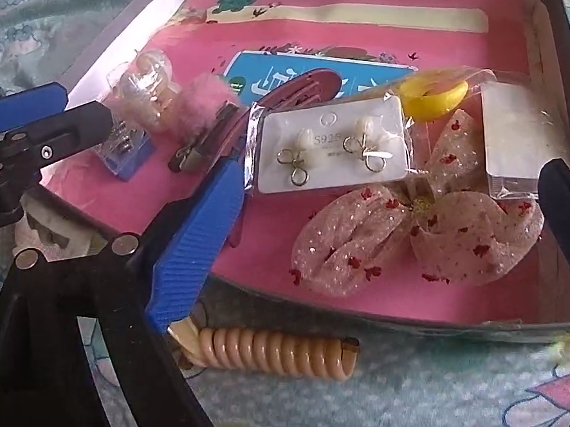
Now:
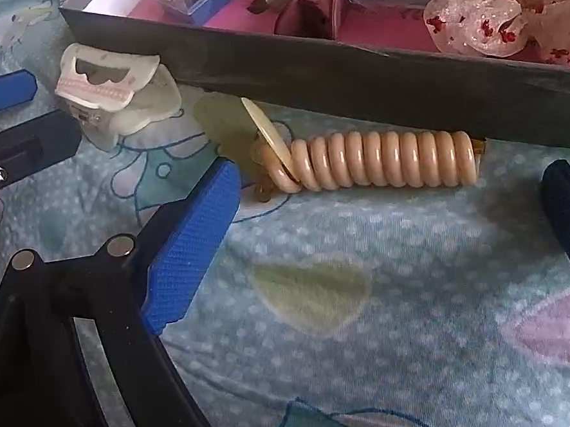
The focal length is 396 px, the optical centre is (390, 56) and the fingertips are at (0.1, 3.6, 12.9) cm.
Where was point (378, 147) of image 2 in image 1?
[264, 346]
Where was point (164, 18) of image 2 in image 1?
[94, 181]
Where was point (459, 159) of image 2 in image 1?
[329, 365]
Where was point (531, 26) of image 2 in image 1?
[407, 246]
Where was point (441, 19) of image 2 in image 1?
[300, 270]
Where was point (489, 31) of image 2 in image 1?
[358, 264]
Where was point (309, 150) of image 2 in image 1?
[212, 339]
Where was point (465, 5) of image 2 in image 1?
[338, 232]
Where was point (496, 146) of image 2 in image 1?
[371, 346]
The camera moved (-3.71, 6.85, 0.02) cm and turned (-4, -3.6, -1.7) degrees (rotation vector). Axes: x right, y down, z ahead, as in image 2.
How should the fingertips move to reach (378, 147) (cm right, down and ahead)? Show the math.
Match in image 1: (264, 346)
Lens distortion: too large to triangulate
Depth ~ 11.5 cm
Right of the camera = (x - centre x) * depth / focal length = (378 - 390) * 11.5 / 396 = -0.3 cm
Down from the camera = (y - centre y) * depth / focal length = (147 - 56) * 11.5 / 396 = 2.6 cm
From the fingertips = (right, down, depth) - fingertips = (-0.3, 2.6, 11.5) - (0.1, 3.6, 12.9) = (-0.4, -1.0, -1.4) cm
Between the fingers? maybe
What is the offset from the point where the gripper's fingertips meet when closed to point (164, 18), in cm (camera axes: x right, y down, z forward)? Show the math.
Match in image 1: (94, 181)
Lens distortion: too large to triangulate
Depth ~ 20.1 cm
Right of the camera ~ -13.1 cm
Down from the camera ~ -2.2 cm
From the fingertips = (right, down, depth) - fingertips = (-13.1, -2.2, 20.1) - (0.1, 3.6, 12.9) = (-13.2, -5.8, 7.2) cm
Between the fingers? no
